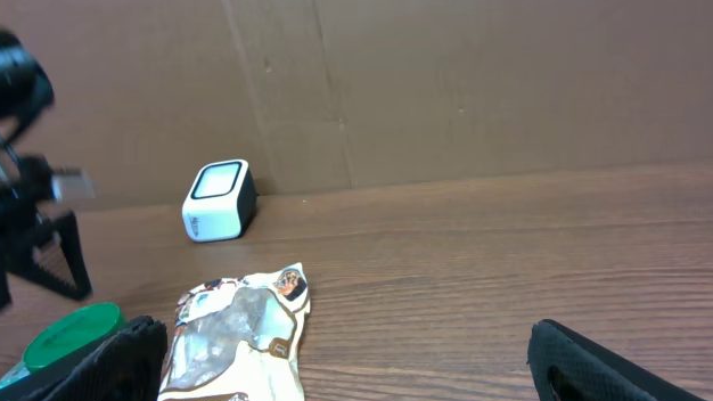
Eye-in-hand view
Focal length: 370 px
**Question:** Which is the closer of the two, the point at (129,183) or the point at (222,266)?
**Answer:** The point at (222,266).

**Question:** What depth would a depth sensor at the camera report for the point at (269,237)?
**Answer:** Around 0.547 m.

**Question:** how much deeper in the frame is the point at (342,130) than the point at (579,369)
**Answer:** Around 0.546 m.

